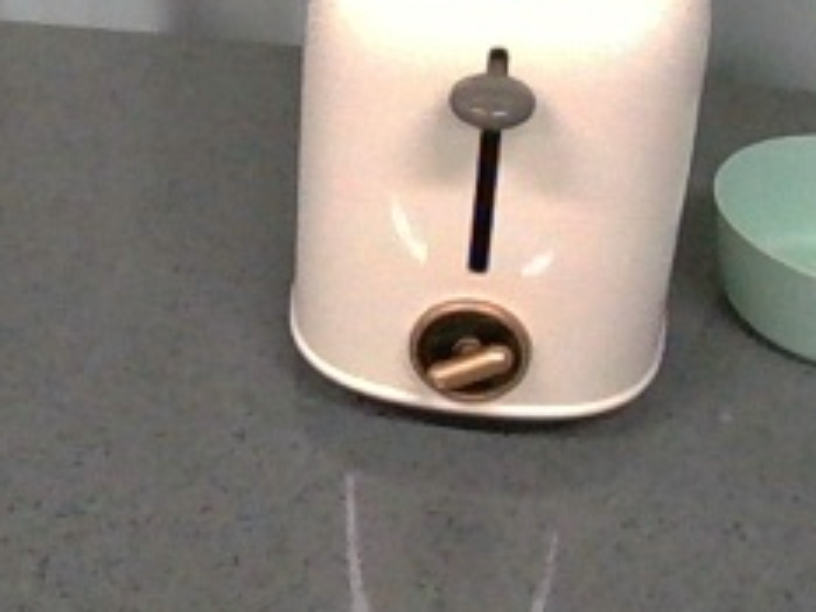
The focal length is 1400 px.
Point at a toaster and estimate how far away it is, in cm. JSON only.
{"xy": [499, 85], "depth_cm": 39.3}
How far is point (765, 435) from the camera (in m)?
0.490
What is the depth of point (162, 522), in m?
0.447
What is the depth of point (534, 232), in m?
0.429
